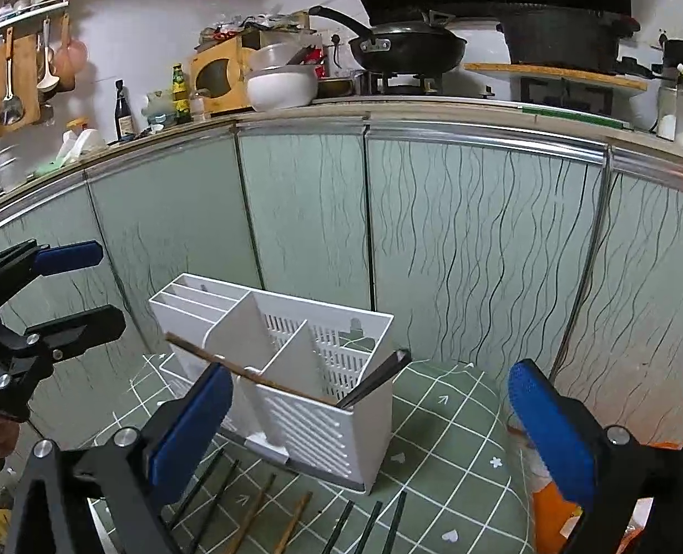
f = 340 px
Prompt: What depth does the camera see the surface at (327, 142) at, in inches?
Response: The camera is separated from the surface at (327, 142) by 27 inches.

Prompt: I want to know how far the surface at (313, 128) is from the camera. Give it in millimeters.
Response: Measured from the camera, the surface at (313, 128) is 702 millimeters away.

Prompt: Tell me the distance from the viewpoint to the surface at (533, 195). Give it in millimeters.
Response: The camera sees the surface at (533, 195) at a depth of 468 millimeters.

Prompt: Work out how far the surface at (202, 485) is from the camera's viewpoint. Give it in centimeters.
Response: The distance between the lens and the surface at (202, 485) is 31 centimeters.

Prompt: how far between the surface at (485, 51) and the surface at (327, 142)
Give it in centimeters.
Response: The straight-line distance between the surface at (485, 51) and the surface at (327, 142) is 66 centimeters.

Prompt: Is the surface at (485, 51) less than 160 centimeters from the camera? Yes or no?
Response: Yes.

